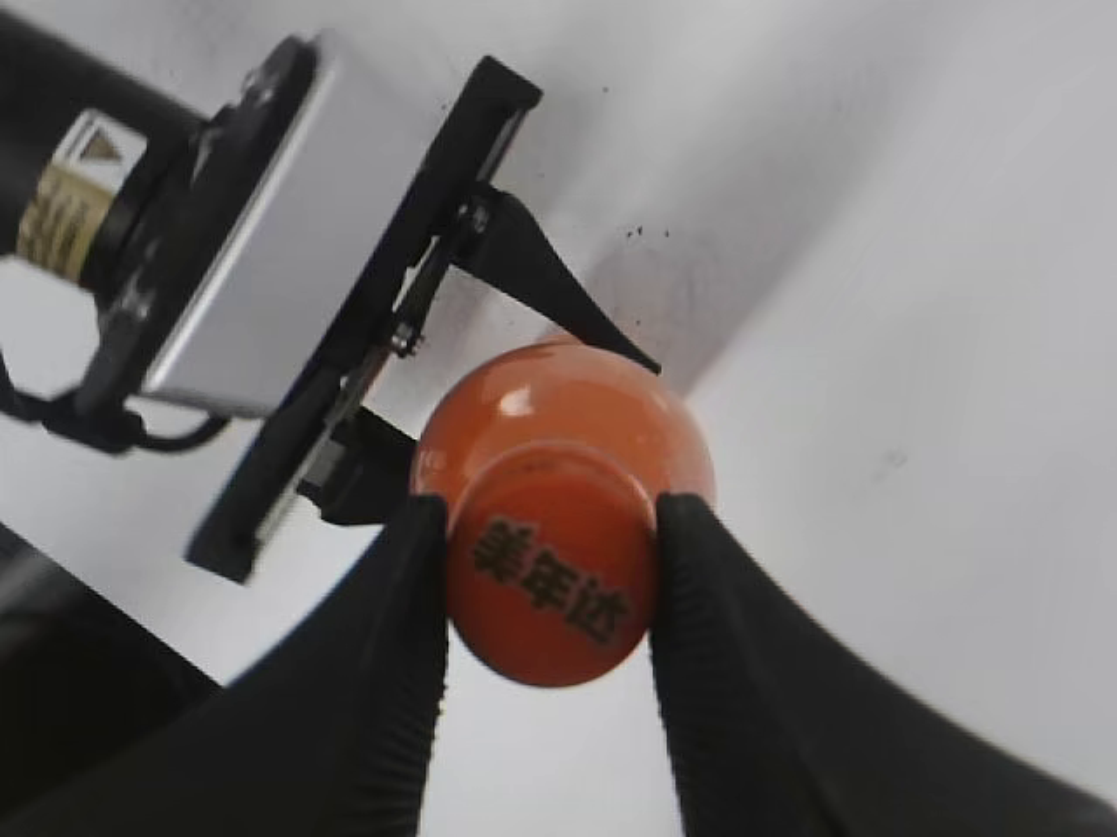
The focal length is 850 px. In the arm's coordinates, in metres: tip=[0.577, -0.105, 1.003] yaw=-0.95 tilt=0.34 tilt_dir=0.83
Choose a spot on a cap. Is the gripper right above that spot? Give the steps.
Cap: pixel (550, 598)
Where the gripper would land: (554, 567)
Gap right in the picture ~ 0.000 m
Gap up in the picture ~ -0.001 m
Picture right, in the arm's axes = (cos(yaw), sin(yaw)) = (cos(-0.95), sin(-0.95)) = (0.582, -0.813)
Picture up, in the arm's axes = (-sin(yaw), cos(yaw)) = (0.813, 0.582)
Move = gap right * picture right + gap up * picture up = 0.000 * (0.582, -0.813) + (-0.001) * (0.813, 0.582) = (-0.001, -0.001) m
New position = tip + move = (0.577, -0.105) + (-0.001, -0.001) = (0.576, -0.106) m
Distance to move = sqrt((-0.001)**2 + (-0.001)**2) = 0.001 m
Lined up (within 0.02 m)? 0.001 < 0.02, so yes
